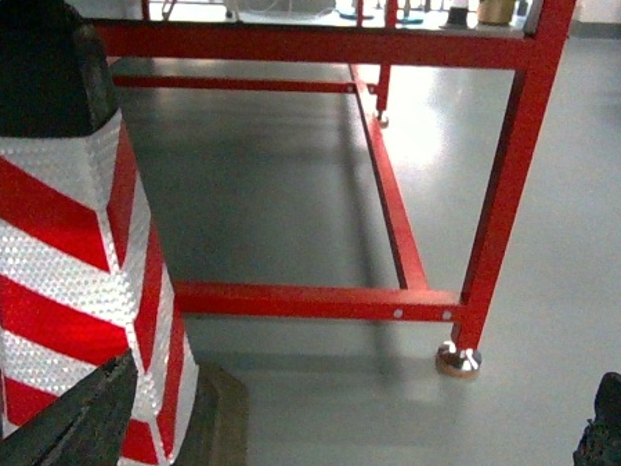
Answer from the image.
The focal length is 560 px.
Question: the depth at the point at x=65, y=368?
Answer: 0.58 m

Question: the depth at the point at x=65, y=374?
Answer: 0.58 m

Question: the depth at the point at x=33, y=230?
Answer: 0.52 m

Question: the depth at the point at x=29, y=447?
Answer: 0.07 m

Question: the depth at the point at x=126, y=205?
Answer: 0.57 m

